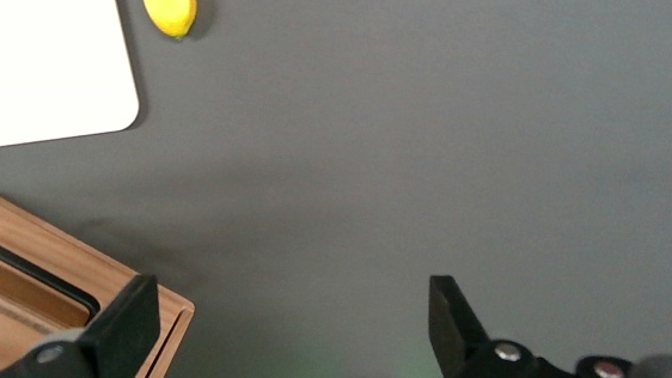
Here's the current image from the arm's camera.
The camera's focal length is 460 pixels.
Operator: Current distance from fingertips to the yellow lemon (inches)?
Robot: Close to 17.5 inches.
